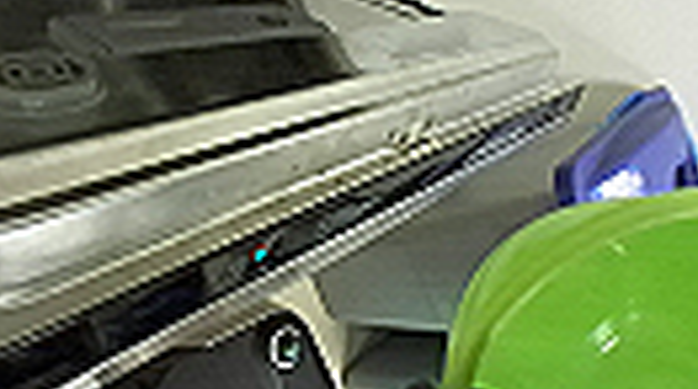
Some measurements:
Input: Of the two, the spot at pixel (301,189) and the spot at pixel (338,343), which one is farther back?
Output: I think the spot at pixel (338,343).
Input: Of the two, the spot at pixel (695,354) and the spot at pixel (695,146), which one is farther back?
Output: I think the spot at pixel (695,146).
Input: Of the two, the spot at pixel (231,151) and the spot at pixel (471,295), which one is farther back?
Output: I think the spot at pixel (231,151).
Input: What is the direct line distance between the spot at pixel (471,295) and the spot at pixel (301,189)? Round it.
Output: About 13cm, straight-line.
